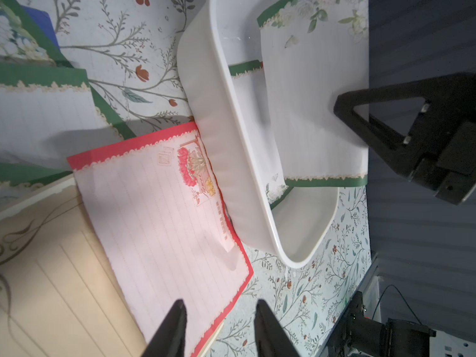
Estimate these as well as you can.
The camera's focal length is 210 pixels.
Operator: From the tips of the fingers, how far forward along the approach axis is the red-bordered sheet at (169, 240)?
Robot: Roughly 6.9 cm ahead of the tips.
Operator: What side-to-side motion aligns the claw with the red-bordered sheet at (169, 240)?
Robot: Close to 3.8 cm to the left.
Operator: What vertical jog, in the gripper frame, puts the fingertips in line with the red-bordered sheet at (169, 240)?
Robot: It's 2.0 cm down.
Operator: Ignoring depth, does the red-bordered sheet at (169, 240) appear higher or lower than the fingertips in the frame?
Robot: In the frame, the red-bordered sheet at (169, 240) appears higher than the fingertips.
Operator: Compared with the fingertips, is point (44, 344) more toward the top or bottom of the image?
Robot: Point (44, 344) is nearer the bottom of the image than the fingertips.
